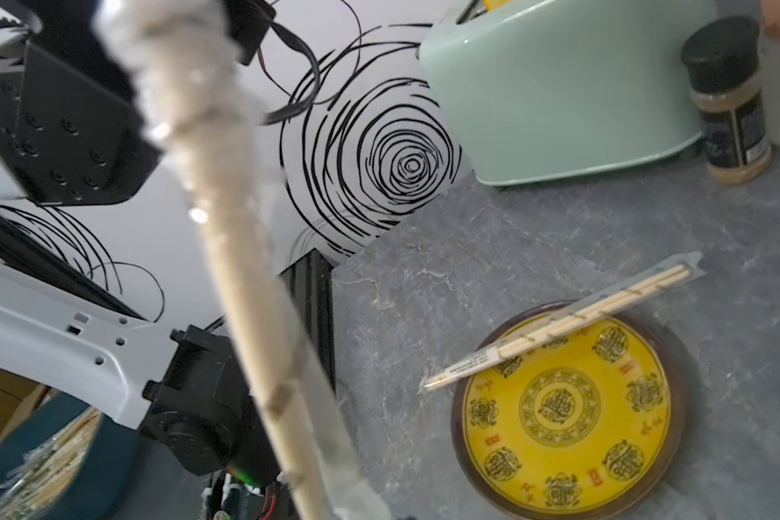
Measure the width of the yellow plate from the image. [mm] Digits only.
139
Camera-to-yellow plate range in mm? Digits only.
300
